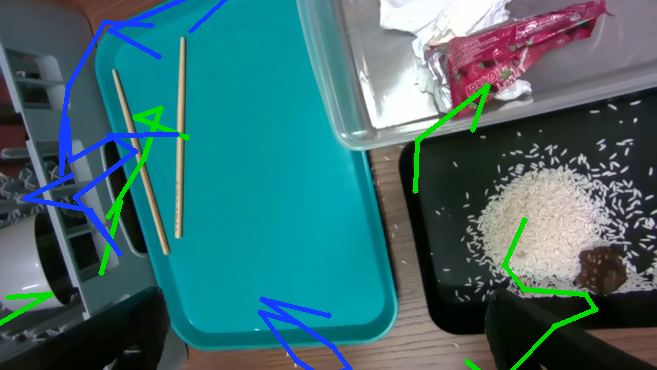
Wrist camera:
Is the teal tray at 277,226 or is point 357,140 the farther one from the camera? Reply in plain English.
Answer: Between the teal tray at 277,226 and point 357,140, the object deeper in the scene is the teal tray at 277,226.
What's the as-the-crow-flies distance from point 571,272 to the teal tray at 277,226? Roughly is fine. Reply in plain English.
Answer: Point 571,272 and the teal tray at 277,226 are 292 mm apart.
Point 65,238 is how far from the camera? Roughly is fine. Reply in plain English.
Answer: Along the camera's viewing axis, point 65,238 is 346 mm out.
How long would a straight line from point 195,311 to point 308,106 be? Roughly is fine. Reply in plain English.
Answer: Between point 195,311 and point 308,106, the distance is 307 mm.
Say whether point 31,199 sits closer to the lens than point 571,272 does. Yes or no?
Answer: No
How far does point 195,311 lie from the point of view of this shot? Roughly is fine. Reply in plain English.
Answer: The photo places point 195,311 at a depth of 438 mm.
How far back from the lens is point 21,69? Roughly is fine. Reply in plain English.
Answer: Relative to the camera, point 21,69 sits at a depth of 337 mm.
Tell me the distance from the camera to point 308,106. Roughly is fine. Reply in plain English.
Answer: Measured from the camera, point 308,106 is 347 mm away.
